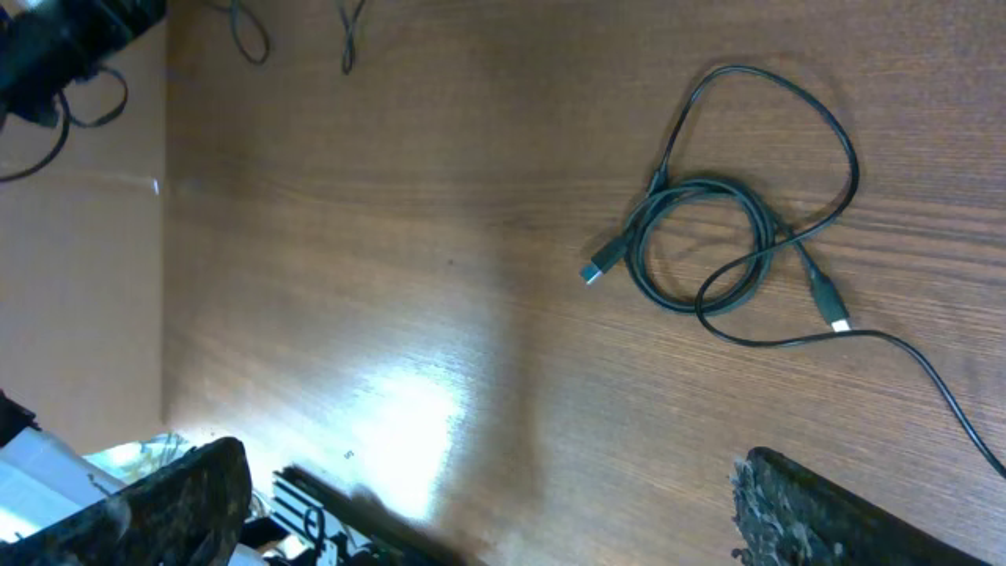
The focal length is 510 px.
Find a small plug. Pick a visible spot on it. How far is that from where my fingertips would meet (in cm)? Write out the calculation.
Where the fingertips would meet: at (497, 470), depth ≈ 9.5 cm
Small plug: at (609, 257), depth ≈ 35.4 cm
Ahead = object depth - fingertip depth = 35.4 - 9.5 = 25.9 cm
Right of the fingertips ≈ 7.7 cm
Down from the fingertips ≈ -5.3 cm
Straight-line distance = sqrt(ahead^2 + right^2 + down^2) = sqrt(25.9^2 + 7.7^2 + (-5.3)^2) = 27.5 cm
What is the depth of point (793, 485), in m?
0.078
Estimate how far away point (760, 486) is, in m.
0.087
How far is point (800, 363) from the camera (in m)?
0.303
